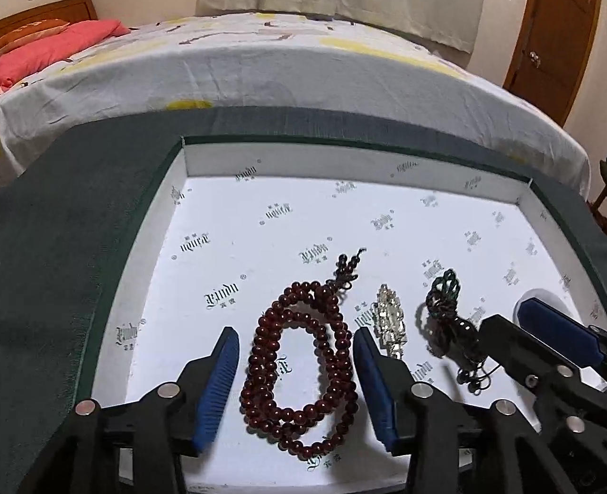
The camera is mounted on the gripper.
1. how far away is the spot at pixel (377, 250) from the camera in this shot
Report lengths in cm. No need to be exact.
The camera is 18cm from the spot at pixel (377, 250).
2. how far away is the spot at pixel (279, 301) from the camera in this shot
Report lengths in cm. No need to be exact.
The camera is 14cm from the spot at pixel (279, 301).
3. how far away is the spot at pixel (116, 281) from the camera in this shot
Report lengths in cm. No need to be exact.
The camera is 11cm from the spot at pixel (116, 281).
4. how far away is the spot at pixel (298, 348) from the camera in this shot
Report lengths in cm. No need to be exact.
The camera is 13cm from the spot at pixel (298, 348).
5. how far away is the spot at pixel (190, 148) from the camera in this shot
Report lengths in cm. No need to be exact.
The camera is 20cm from the spot at pixel (190, 148).
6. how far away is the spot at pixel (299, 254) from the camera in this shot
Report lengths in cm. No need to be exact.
The camera is 17cm from the spot at pixel (299, 254).
